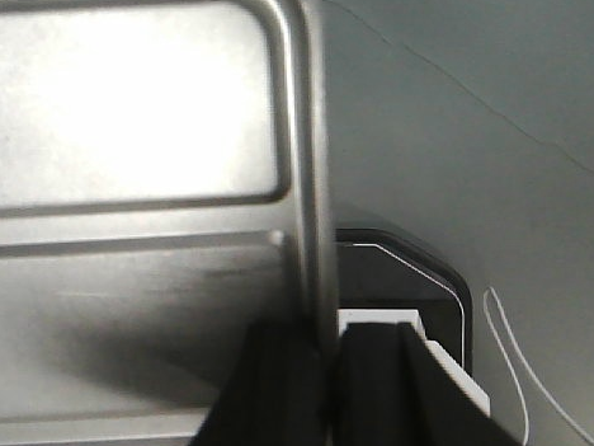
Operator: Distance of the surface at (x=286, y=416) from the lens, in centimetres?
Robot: About 8.5 centimetres.
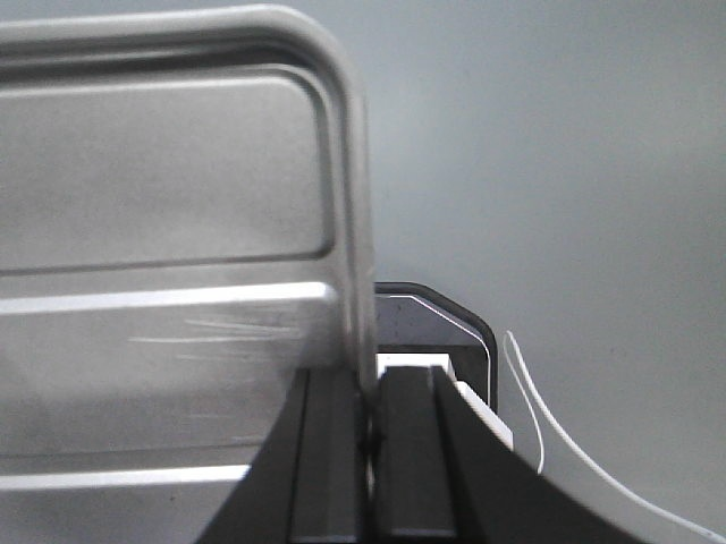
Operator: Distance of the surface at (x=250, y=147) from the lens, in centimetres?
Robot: About 11.5 centimetres.
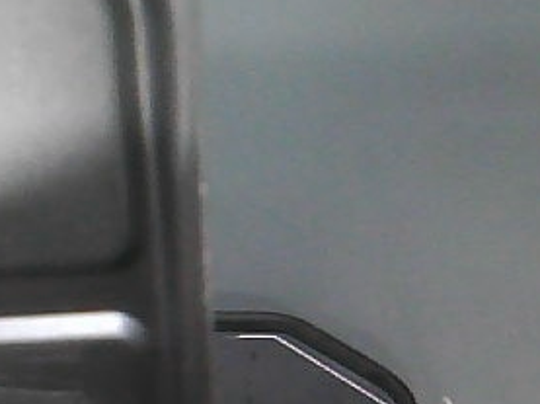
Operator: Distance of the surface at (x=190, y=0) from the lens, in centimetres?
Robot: About 12.5 centimetres.
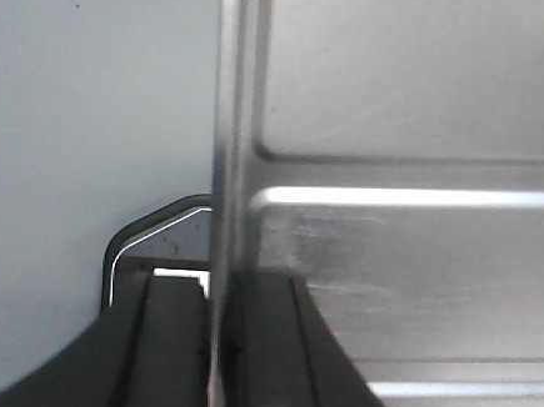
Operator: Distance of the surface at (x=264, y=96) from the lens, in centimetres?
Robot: About 13.3 centimetres.
